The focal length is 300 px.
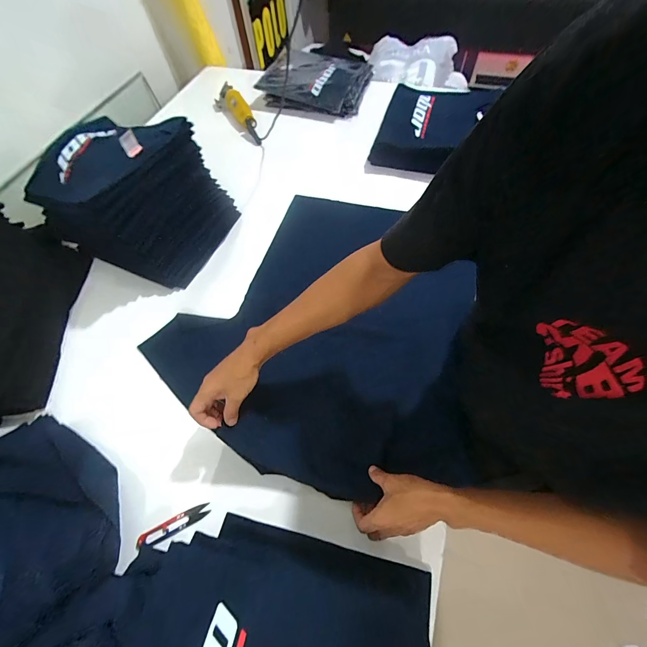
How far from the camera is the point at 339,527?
0.499 m

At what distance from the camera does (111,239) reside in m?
0.719

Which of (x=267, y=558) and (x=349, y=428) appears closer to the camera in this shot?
(x=267, y=558)

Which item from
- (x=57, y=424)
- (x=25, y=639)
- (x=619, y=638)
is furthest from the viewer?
(x=619, y=638)

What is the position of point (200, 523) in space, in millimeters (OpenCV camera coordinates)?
(-208, 337, 511)

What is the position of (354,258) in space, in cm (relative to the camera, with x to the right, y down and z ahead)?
(4.4, -9.3, 43.4)

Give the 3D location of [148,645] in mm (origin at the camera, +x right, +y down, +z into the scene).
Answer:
(-241, 443, 417)

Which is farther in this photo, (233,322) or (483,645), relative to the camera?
(483,645)

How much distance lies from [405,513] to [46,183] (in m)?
0.955

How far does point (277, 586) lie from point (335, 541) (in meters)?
0.104

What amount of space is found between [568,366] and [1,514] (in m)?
0.822

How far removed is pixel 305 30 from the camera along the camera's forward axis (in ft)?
6.651

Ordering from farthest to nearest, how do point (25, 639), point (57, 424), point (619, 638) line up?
1. point (619, 638)
2. point (57, 424)
3. point (25, 639)

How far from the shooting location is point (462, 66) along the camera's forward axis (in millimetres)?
1802

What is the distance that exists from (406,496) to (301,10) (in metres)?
2.588

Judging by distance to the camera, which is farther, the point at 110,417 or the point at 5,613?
the point at 110,417

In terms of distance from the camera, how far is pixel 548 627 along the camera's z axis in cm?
106.4

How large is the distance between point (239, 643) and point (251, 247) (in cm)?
82.2

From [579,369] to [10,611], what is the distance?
0.761m

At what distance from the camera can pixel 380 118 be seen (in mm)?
1146

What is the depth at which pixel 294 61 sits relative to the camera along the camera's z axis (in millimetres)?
1109

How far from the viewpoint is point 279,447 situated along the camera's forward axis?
54.3 cm

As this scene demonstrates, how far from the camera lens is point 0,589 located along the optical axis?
426mm
